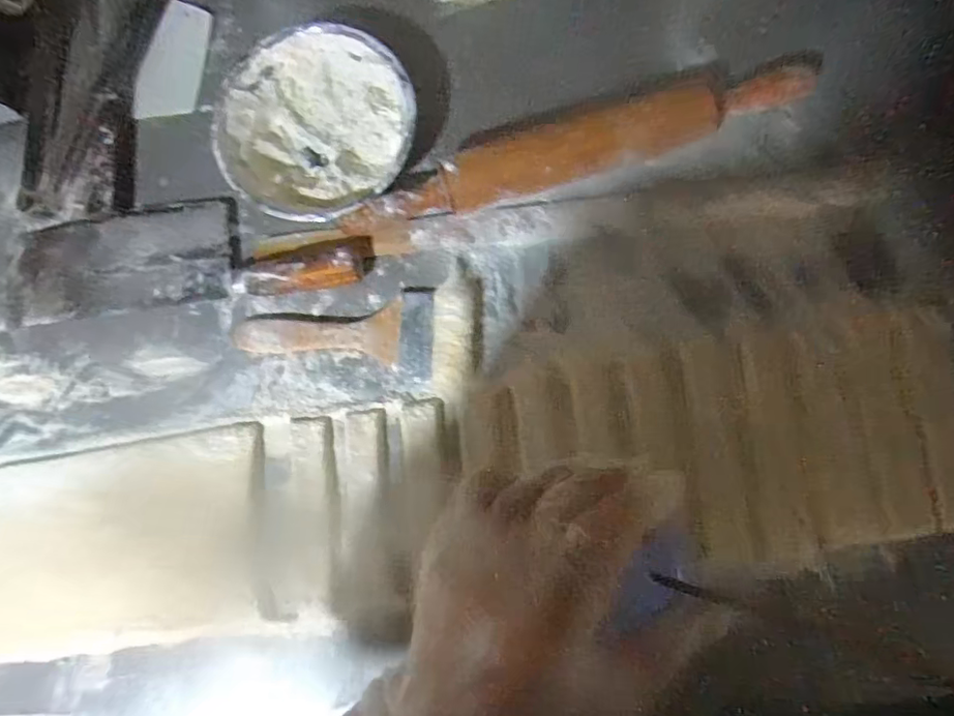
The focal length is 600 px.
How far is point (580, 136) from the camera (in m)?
0.456
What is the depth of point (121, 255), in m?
0.498
